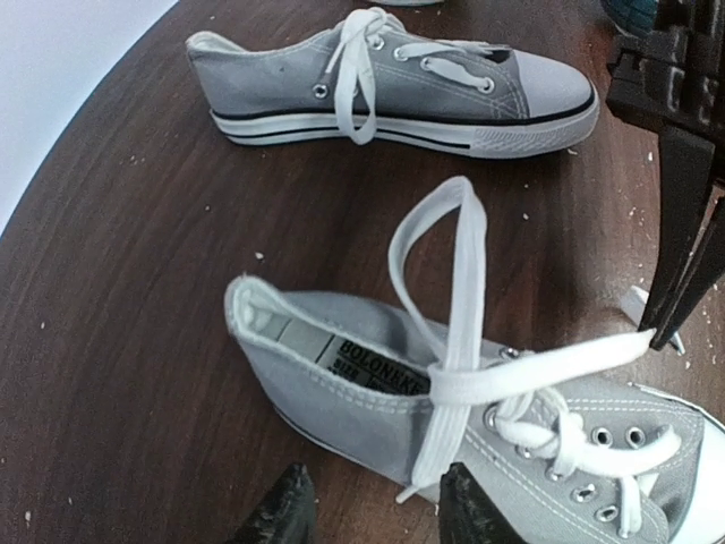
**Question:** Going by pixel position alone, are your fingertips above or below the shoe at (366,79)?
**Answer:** below

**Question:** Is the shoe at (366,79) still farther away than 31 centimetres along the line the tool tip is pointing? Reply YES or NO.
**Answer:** NO

